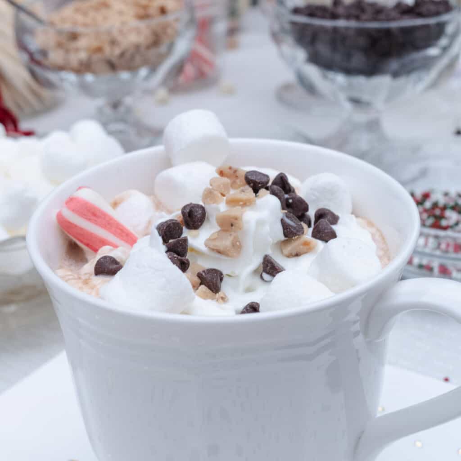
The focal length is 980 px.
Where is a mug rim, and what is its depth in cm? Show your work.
Location: (223, 320)
Endpoints: (32, 259), (416, 237)
Apparent span = sqrt((416 - 32)^2 + (259 - 237)^2) = 385 px
Real span ≈ 8.3 cm
Distance from the camera = focal length * real span / apparent span = 980 * 8.3 / 385 = 21.1 cm
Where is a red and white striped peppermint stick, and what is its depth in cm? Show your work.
Location: (93, 222)
Endpoints: (64, 204), (132, 246)
Apparent span = sqrt((132 - 64)^2 + (246 - 204)^2) = 80 px
Real span ≈ 2.0 cm
Distance from the camera = focal length * real span / apparent span = 980 * 2.0 / 80 = 24.5 cm
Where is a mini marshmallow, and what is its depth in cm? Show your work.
Location: (149, 284)
Endpoints: (102, 287), (192, 289)
Apparent span = sqrt((192 - 102)^2 + (289 - 287)^2) = 90 px
Real span ≈ 1.9 cm
Distance from the camera = focal length * real span / apparent span = 980 * 1.9 / 90 = 20.7 cm
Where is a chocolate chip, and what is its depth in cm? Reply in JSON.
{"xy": [107, 266], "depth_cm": 23.1}
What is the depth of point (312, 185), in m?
0.252
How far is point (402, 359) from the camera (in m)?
0.321
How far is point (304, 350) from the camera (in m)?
0.205
